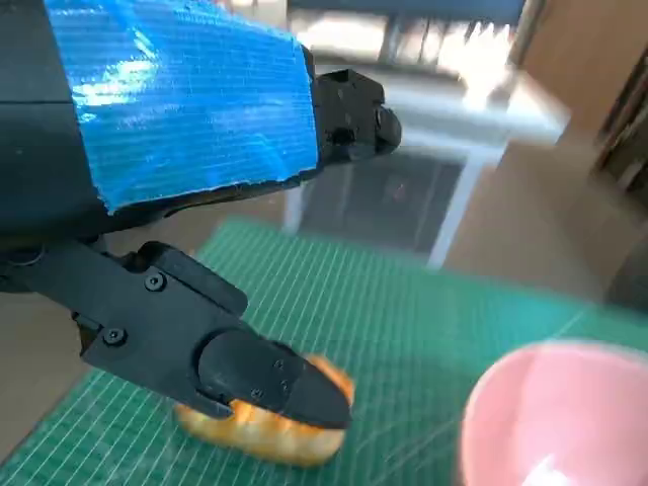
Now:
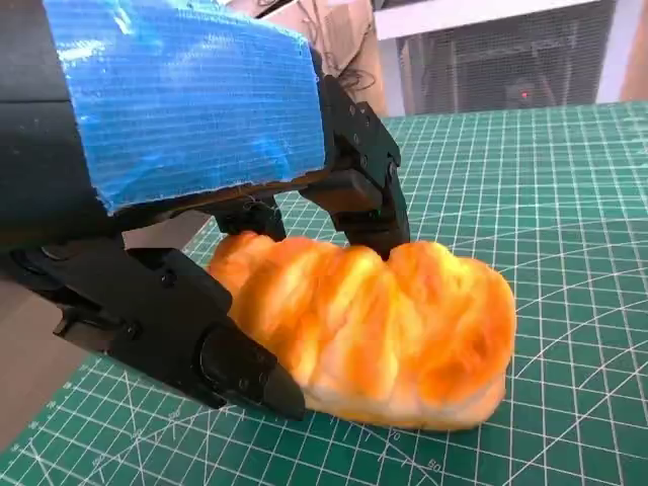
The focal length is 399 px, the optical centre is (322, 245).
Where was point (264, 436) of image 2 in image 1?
[211, 472]
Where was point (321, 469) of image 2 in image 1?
out of view
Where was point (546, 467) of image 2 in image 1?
out of view
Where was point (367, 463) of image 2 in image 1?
out of view
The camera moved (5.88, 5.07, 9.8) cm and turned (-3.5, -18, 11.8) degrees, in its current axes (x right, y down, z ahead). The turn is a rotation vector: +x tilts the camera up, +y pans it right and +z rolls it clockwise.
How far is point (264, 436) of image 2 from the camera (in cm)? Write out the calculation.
Same point in image 1: (211, 472)
Lens distortion: small
With the camera's turn undone = (211, 472) rotated by (3.5, 18, -11.8) degrees = (383, 441)
Parallax in x = 383 − 264 = 119 px
Pixels from centre = 383 − 322 = 61 px
Depth = (focal length × move right − pixels from centre × move ahead) ÷ parallax = (399 × 5.88 − 61 × 9.8) ÷ 119 = (2346.12 − 597.8) ÷ 119 = 1748.32 ÷ 119 = 14.7 cm
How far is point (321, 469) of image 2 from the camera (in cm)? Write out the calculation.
Same point in image 1: out of view, so can't triangulate
Depth by eye ≈ 13.5 cm
